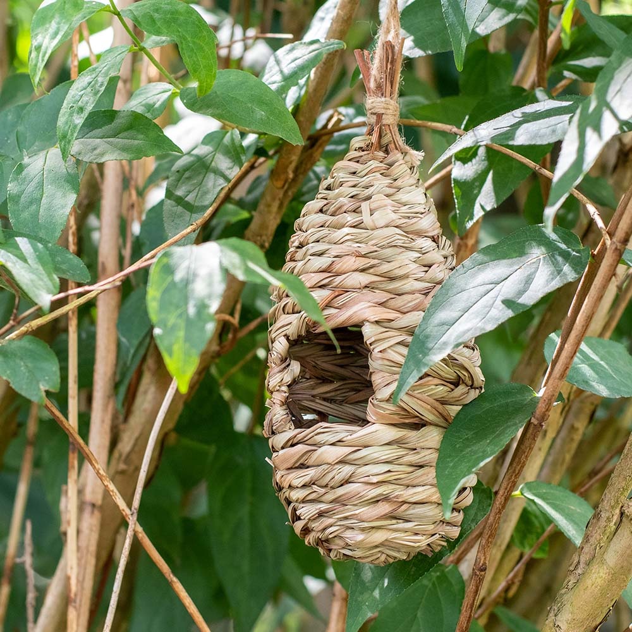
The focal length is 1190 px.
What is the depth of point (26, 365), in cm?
50.6
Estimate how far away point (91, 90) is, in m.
0.540
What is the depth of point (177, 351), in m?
0.420
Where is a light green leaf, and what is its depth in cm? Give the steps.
Position in the image: (493, 292)
Opposite edges: (394, 394), (572, 233)
Size in the image = √((572 − 394)² + (394 − 233)²) = 240 px
Real size ≈ 10.2 cm
Distance = focal length × real size / size in the image = 1190 × 10.2 / 240 = 50.6 cm
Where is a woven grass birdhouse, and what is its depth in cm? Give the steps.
Position in the image: (375, 328)
Opposite edges: (359, 559), (394, 2)
Size in the image = √((394 − 359)² + (559 − 2)²) = 558 px
Real size ≈ 25.7 cm
Distance = focal length × real size / size in the image = 1190 × 25.7 / 558 = 54.8 cm
